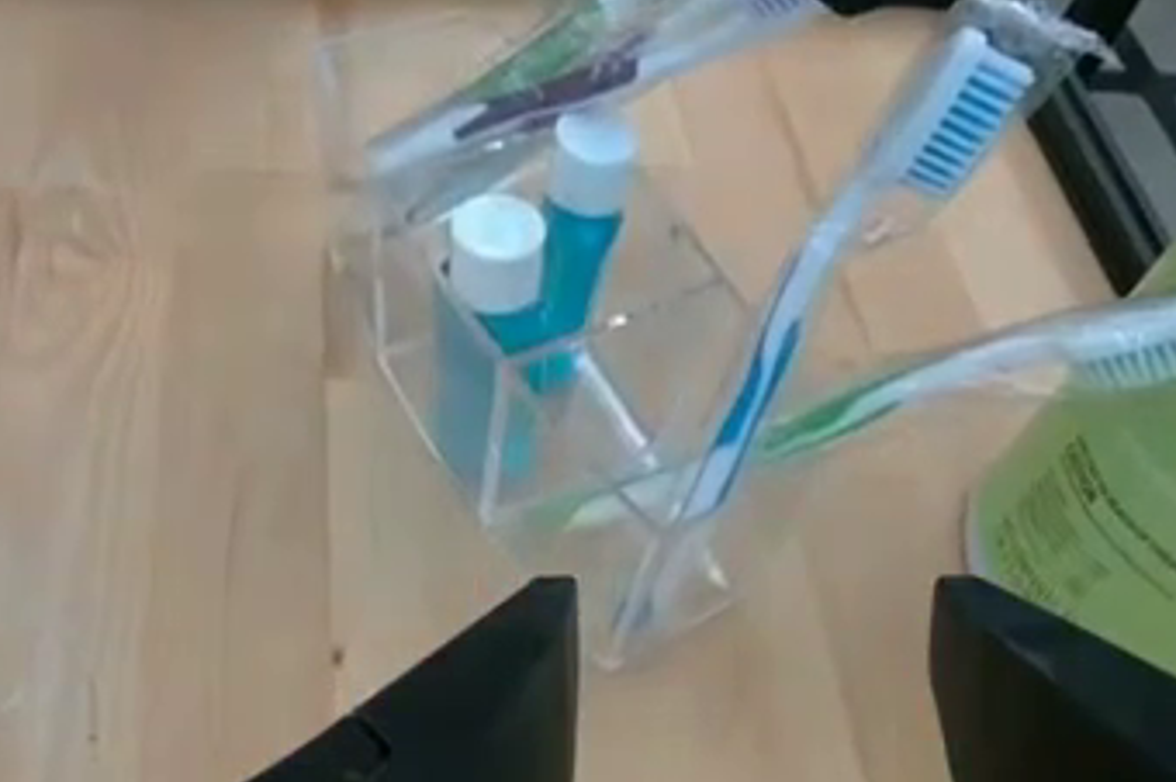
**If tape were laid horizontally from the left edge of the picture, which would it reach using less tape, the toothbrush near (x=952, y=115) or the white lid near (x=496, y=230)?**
The white lid

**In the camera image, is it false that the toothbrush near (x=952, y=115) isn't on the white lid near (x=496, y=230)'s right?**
Yes

